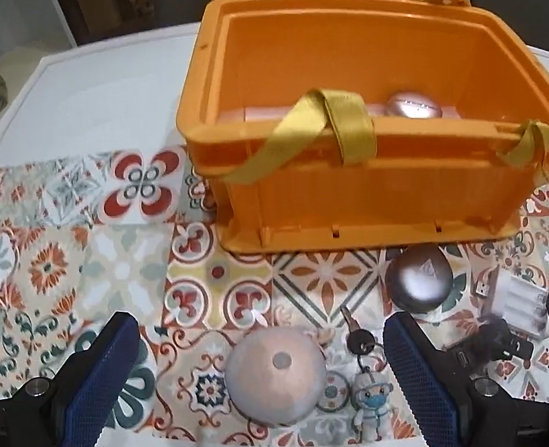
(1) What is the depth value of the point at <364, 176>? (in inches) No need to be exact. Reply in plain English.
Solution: Seen from the camera, the point at <364, 176> lies at a depth of 9 in.
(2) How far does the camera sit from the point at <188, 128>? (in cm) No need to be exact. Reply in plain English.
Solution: The point at <188, 128> sits 18 cm from the camera.
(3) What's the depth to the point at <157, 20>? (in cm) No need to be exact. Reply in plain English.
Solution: The distance between the lens and the point at <157, 20> is 54 cm.
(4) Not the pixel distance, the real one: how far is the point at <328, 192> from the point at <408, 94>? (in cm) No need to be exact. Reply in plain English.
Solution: From the point at <328, 192> to the point at <408, 94> it is 19 cm.
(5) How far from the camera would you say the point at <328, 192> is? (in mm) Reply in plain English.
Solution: From the viewpoint of this photo, the point at <328, 192> is 241 mm away.
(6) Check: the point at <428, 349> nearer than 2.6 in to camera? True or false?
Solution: False.
